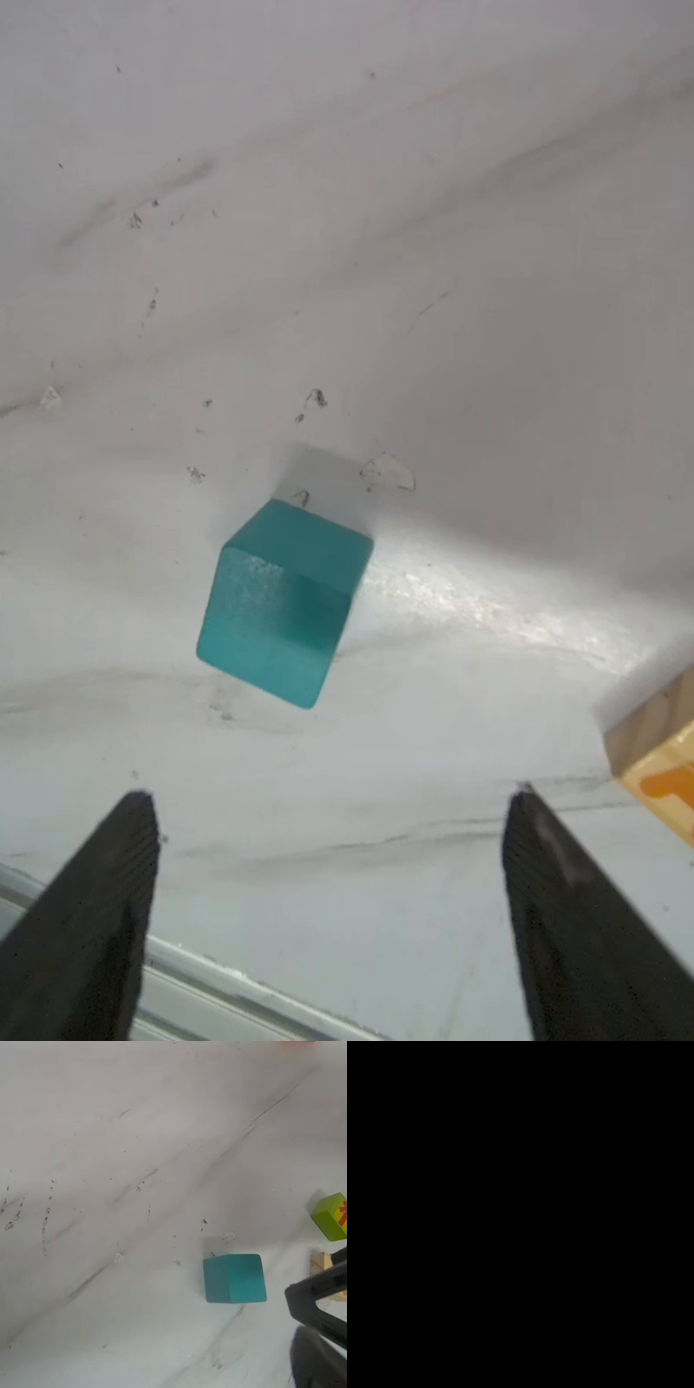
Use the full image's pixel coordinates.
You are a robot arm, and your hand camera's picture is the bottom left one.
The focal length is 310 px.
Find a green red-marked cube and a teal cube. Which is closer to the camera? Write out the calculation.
Green red-marked cube: pixel (336, 1217), depth ≈ 27.1 cm
Teal cube: pixel (233, 1279), depth ≈ 20.8 cm
Compare the depths: 20.8 < 27.1
Answer: teal cube
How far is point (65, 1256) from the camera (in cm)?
20.6
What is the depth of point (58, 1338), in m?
0.189
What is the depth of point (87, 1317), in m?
0.199
